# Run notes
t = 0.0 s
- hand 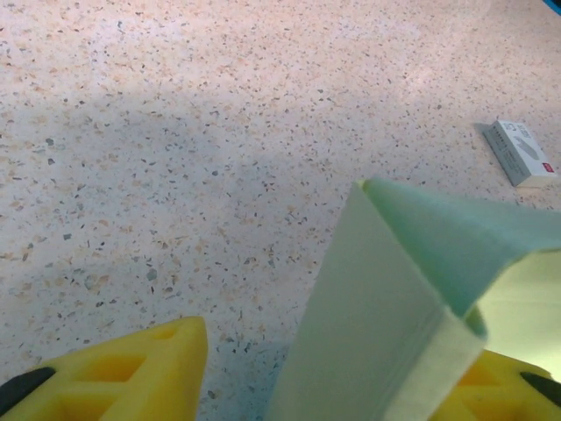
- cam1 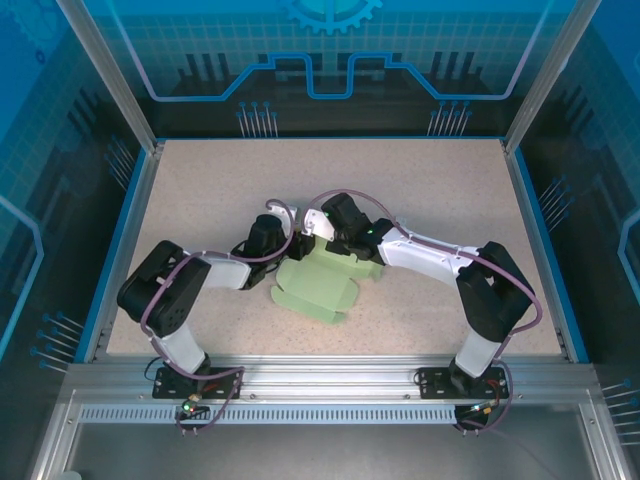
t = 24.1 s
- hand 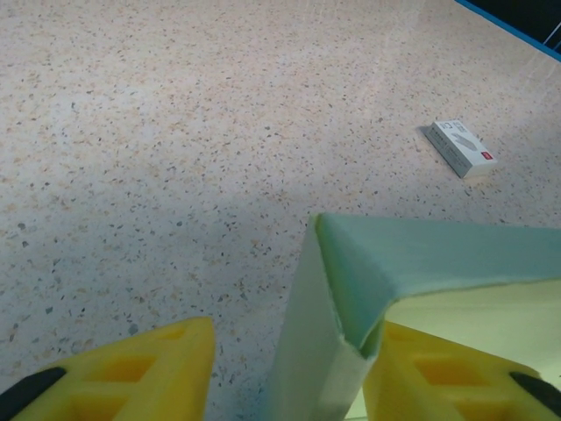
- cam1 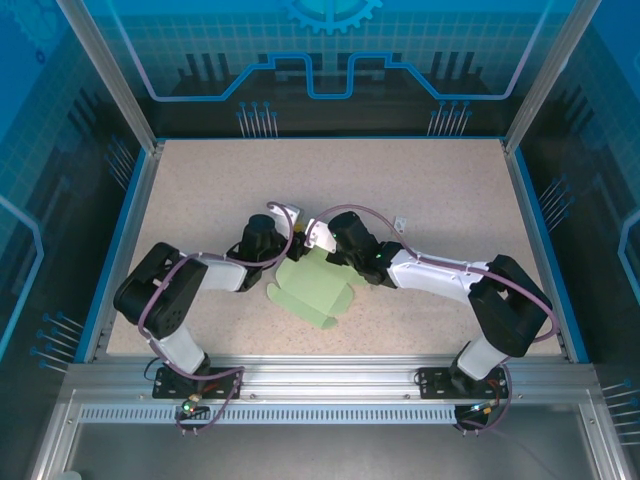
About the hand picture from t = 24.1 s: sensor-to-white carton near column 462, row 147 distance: 28 centimetres
